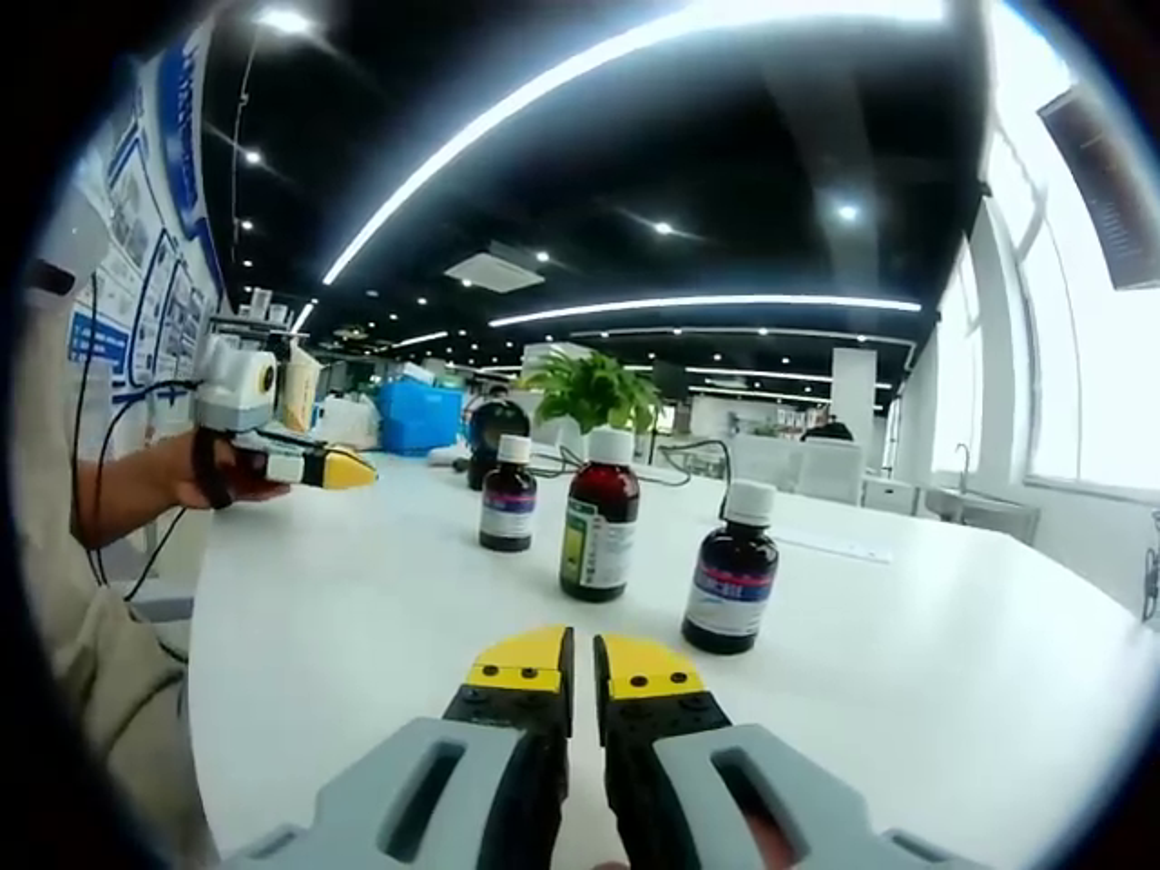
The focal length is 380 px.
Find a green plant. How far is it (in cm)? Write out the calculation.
Pixel: (589, 390)
Edges: (540, 390), (658, 395)
Apparent size = sqrt((658 - 540)^2 + (395 - 390)^2) = 118 px
Physical size: about 31.0 cm
Distance = focal length * physical size / apparent size = 380 * 31.0 / 118 = 99.8 cm
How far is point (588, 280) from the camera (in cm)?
422.2
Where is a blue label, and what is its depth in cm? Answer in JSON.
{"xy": [733, 589], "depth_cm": 18.6}
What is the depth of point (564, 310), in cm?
482.0
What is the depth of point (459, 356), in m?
5.549
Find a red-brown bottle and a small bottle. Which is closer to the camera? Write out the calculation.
Red-brown bottle: pixel (600, 513), depth: about 23.9 cm
Small bottle: pixel (510, 495), depth: about 31.2 cm
Depths: 23.9 < 31.2
Closer: red-brown bottle
